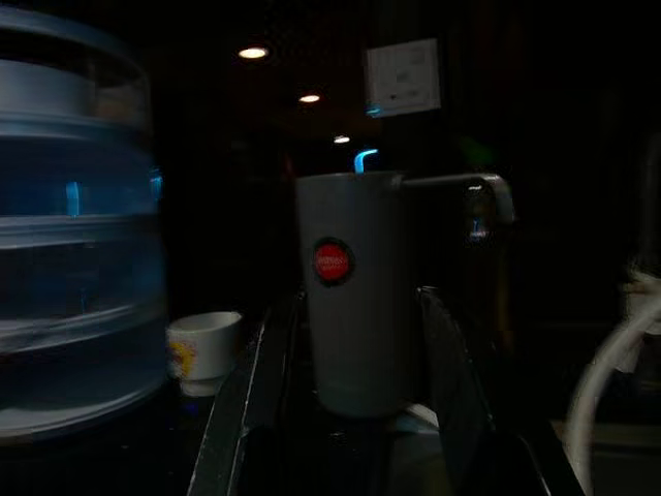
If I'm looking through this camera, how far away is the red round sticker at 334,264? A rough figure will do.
approx. 0.40 m
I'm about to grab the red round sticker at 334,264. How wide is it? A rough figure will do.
approx. 0.04 m
